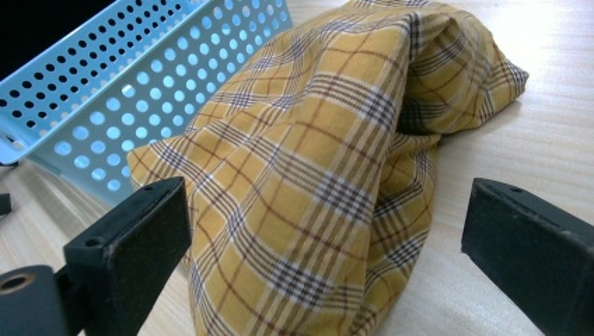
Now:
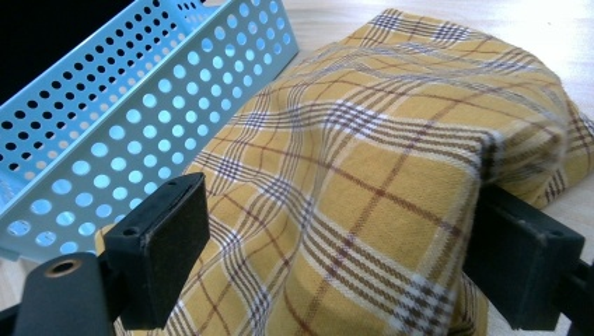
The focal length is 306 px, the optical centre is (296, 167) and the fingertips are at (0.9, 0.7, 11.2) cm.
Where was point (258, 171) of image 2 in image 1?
[266, 96]
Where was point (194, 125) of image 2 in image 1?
[203, 82]
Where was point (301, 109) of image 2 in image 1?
[302, 38]
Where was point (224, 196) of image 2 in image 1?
[241, 112]
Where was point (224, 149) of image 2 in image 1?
[237, 86]
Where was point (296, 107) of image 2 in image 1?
[298, 39]
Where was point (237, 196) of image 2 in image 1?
[251, 110]
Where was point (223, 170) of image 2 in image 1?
[236, 101]
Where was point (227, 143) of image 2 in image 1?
[239, 83]
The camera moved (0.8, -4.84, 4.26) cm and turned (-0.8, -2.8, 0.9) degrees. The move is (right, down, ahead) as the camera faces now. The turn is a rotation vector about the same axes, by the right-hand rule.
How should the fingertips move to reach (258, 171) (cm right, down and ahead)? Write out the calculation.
Match in image 1: (266, 96)
Lens distortion: small
With the camera's turn undone = (266, 96) rotated by (0.8, 2.8, -0.9) degrees = (280, 92)
Disparity in y = 92 - 171 = -79 px
Pixels from centre = 92 - 167 = -75 px
Depth = (focal length × move down - pixels from centre × move ahead) / disparity = (306 × (-4.84) - (-75) × 4.26) / (-79) = (-1481.04 - (-319.5)) / (-79) = -1161.54 / (-79) = 14.7 cm
Right of the camera = (x - centre x) × depth / focal length = (258 - 296) × 14.7 / 306 = -1.8 cm
Down from the camera = (y - centre y) × depth / focal length = (171 - 167) × 14.7 / 306 = 0.2 cm
Offset = (right, down, depth) - fingertips = (-1.8, 0.2, 14.7) - (0.9, 0.7, 11.2) = (-2.7, -0.5, 3.5) cm
Between the fingers? no
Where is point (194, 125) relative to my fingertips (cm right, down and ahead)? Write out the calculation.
Match in image 1: (203, 82)
Lens distortion: small
With the camera's turn undone = (203, 82) rotated by (0.8, 2.8, -0.9) degrees = (217, 80)
Disparity in y = 80 - 125 = -45 px
Pixels from centre = 80 - 167 = -87 px
Depth = (focal length × move down - pixels from centre × move ahead) / disparity = (306 × (-4.84) - (-87) × 4.26) / (-45) = (-1481.04 - (-370.62)) / (-45) = -1110.42 / (-45) = 24.7 cm
Right of the camera = (x - centre x) × depth / focal length = (194 - 296) × 24.7 / 306 = -8.2 cm
Down from the camera = (y - centre y) × depth / focal length = (125 - 167) × 24.7 / 306 = -3.4 cm
Offset = (right, down, depth) - fingertips = (-8.2, -3.4, 24.7) - (0.9, 0.7, 11.2) = (-9.1, -4.1, 13.5) cm
Between the fingers? no
